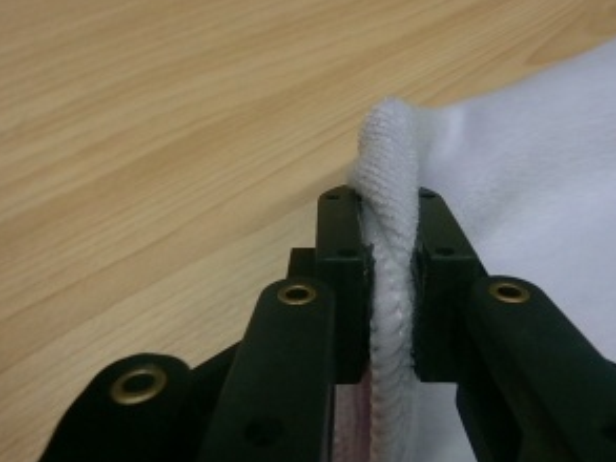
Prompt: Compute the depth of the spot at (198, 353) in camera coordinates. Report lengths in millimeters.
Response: 130 millimeters.

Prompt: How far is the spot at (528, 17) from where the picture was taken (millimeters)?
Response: 200 millimeters.

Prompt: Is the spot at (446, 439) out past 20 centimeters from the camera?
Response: No.

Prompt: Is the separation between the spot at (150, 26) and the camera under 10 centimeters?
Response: No.

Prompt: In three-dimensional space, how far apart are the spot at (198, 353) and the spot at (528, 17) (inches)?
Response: 7.8 inches.

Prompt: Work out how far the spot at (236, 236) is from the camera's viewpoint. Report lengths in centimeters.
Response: 14.8 centimeters.

